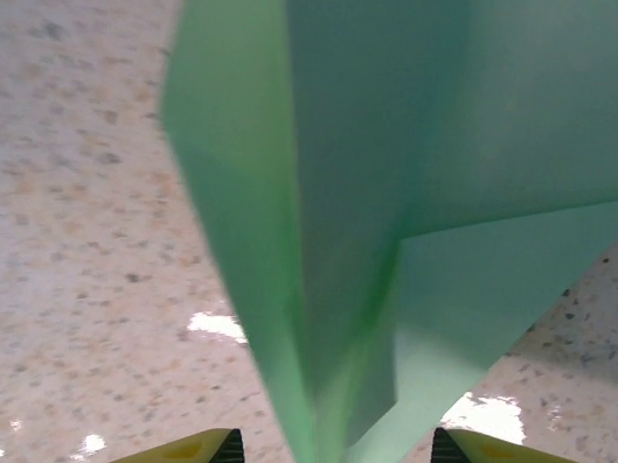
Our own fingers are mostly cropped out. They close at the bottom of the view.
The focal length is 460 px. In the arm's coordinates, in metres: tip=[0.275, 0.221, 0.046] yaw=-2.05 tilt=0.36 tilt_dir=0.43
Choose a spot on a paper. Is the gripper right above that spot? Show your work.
Paper: pixel (408, 167)
Where the gripper would land: (376, 374)
Error right in the picture ≈ 0.008 m
Error up in the picture ≈ 0.056 m
Picture right, in the arm's axes = (cos(yaw), sin(yaw)) = (cos(-2.05), sin(-2.05)) = (-0.461, -0.887)
Picture up, in the arm's axes = (-sin(yaw), cos(yaw)) = (0.887, -0.461)
Move = error right × picture right + error up × picture up = 0.008 × (-0.461, -0.887) + 0.056 × (0.887, -0.461) = (0.046, -0.033) m
New position = tip + move = (0.275, 0.221) + (0.046, -0.033) = (0.321, 0.188) m
Length of the move = √(0.046² + (-0.033)²) = 0.057 m
Lined up (within 0.02 m)? 0.057 ≥ 0.02, so no
